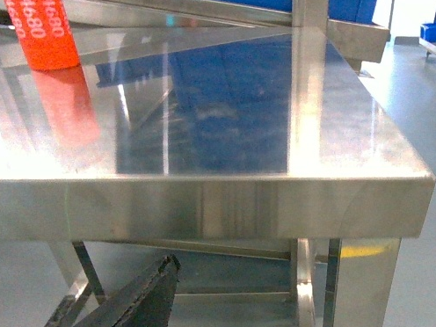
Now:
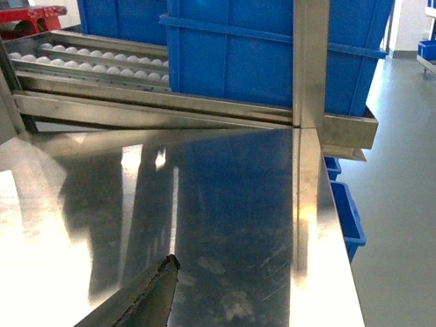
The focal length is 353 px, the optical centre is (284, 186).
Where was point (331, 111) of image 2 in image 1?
[336, 16]
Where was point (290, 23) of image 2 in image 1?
out of view
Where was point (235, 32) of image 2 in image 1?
out of view
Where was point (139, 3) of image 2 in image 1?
out of view
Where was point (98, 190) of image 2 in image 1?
hidden
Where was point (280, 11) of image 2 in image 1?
out of view
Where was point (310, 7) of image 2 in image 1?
out of view
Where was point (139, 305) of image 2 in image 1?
on the gripper
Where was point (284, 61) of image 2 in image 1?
out of view
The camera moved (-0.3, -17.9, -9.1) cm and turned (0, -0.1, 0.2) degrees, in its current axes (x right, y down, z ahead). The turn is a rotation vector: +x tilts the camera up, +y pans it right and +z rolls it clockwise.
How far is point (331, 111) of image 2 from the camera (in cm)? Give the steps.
In image 1: (336, 16)
Lens distortion: small
Without the rotation = (336, 16) rotated by (0, 0.1, -0.2) degrees = (336, 16)
Parallax in y = 16 − 111 = -95 px
Pixels from centre = 16 − 186 = -170 px
Depth = (focal length × move down − pixels from centre × move ahead) / parallax = (353 × (-17.9) − (-170) × (-9.1)) / (-95) = (-6318.7 − 1547) / (-95) = -7865.7 / (-95) = 82.8 cm
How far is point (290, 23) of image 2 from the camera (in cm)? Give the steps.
In image 1: out of view, so can't triangulate
Estimated depth ≈ 72.4 cm
